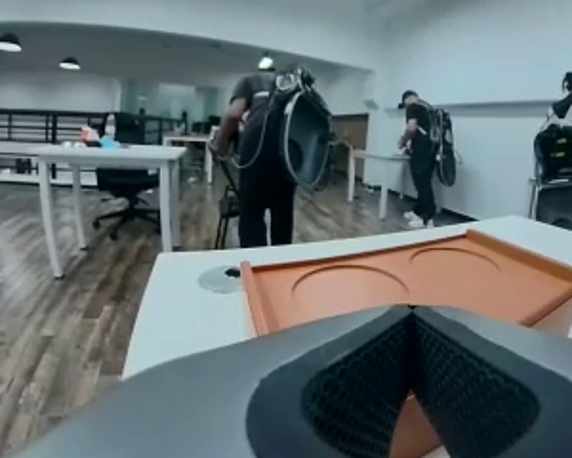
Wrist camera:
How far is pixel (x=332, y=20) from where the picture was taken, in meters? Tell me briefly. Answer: Pixel (x=332, y=20) lies at roughly 3.70 meters from the camera.
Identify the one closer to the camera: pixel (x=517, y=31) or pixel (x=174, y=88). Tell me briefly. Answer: Of pixel (x=517, y=31) and pixel (x=174, y=88), the one in front from the camera's view is pixel (x=517, y=31).
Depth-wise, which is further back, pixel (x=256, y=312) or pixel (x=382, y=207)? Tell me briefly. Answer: Of the two, pixel (x=256, y=312) and pixel (x=382, y=207), the farther is pixel (x=382, y=207).
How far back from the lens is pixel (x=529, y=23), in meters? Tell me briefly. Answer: In camera coordinates, pixel (x=529, y=23) has a depth of 1.59 meters.
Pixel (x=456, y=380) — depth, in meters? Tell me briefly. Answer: Seen from the camera, pixel (x=456, y=380) lies at a depth of 0.07 meters.
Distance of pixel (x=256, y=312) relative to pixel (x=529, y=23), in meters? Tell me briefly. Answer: Measured in 3D, the distance from pixel (x=529, y=23) to pixel (x=256, y=312) is 3.26 meters.
